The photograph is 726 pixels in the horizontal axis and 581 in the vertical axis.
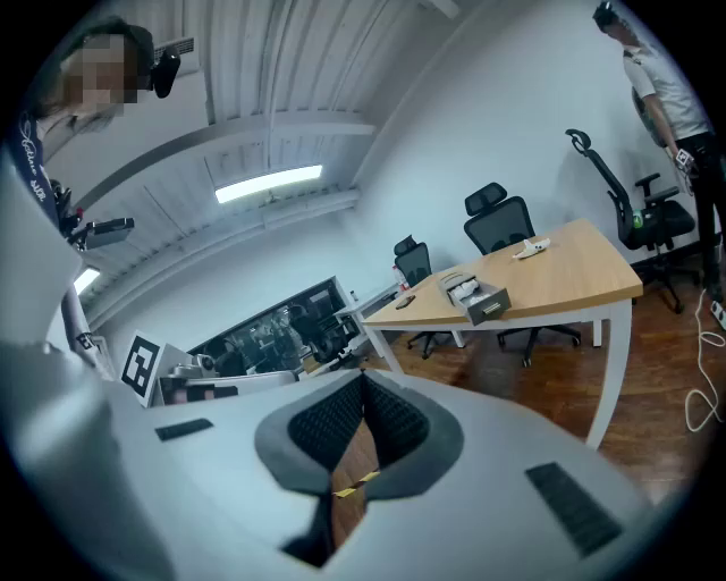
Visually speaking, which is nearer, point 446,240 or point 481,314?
point 481,314

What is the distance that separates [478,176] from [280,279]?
121.30 inches

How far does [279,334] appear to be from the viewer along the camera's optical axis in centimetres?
268.0

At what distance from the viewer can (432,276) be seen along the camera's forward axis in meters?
1.39

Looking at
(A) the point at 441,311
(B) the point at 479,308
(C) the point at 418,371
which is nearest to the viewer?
(B) the point at 479,308

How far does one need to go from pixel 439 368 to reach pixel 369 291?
215.2 cm

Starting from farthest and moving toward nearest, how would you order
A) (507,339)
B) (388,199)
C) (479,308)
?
(388,199) → (507,339) → (479,308)

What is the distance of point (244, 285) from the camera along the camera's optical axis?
2491mm

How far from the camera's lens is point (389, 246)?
2.83m

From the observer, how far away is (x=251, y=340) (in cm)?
247.4

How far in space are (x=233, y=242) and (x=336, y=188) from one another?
7.067ft

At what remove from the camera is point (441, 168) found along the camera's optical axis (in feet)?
5.27

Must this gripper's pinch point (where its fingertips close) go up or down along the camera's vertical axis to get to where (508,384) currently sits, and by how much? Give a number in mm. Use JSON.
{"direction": "down", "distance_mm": 545}

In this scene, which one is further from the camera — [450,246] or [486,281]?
[450,246]

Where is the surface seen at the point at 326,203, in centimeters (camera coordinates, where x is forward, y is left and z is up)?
(258.2, 60.2, 136.0)

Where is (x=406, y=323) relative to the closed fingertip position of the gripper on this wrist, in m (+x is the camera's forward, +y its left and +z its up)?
(0.622, -0.197, -0.106)

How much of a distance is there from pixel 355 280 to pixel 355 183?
5.868 feet

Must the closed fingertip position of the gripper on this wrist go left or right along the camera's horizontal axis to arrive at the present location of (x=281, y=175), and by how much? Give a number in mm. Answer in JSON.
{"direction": "left", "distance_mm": 865}

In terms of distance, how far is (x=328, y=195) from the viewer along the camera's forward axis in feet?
8.57

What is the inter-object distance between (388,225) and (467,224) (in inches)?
60.99

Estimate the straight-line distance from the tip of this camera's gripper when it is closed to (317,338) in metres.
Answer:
2.12

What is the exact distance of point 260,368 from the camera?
8.088 feet

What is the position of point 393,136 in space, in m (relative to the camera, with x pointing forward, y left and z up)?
(1.814, -0.392, 1.991)

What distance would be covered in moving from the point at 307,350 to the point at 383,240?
91.44 inches

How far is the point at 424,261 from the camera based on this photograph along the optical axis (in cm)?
187.1

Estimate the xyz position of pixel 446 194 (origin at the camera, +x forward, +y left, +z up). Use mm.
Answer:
(1725, -958, 1074)

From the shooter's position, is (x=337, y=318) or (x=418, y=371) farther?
(x=337, y=318)
